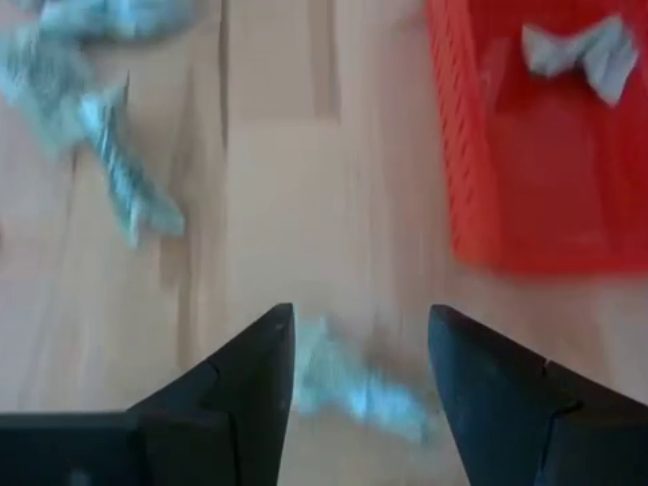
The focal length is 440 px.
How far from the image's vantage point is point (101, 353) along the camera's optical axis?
0.14 meters

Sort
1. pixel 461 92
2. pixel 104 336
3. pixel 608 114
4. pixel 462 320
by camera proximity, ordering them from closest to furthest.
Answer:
pixel 462 320, pixel 461 92, pixel 104 336, pixel 608 114

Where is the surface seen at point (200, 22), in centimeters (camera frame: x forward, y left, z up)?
(17.8, 5.0, 9.0)

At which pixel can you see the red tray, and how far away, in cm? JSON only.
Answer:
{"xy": [562, 231], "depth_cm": 15.8}

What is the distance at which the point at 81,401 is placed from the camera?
0.460ft

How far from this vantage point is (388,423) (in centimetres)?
14.2

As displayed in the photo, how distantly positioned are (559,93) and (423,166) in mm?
64

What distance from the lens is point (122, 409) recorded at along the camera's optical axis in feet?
0.46

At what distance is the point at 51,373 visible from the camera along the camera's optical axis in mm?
142

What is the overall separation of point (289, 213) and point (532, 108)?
104mm

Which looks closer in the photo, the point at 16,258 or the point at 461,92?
the point at 461,92

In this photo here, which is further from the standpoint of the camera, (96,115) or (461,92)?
(96,115)

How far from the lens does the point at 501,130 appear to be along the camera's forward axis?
16.7 centimetres

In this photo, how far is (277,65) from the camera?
174 mm

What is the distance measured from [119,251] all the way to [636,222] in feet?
0.61

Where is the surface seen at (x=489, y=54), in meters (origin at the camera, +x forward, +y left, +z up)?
(0.175, -0.066, 0.076)

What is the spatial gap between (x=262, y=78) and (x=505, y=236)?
11.0cm

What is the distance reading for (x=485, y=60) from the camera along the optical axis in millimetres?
174
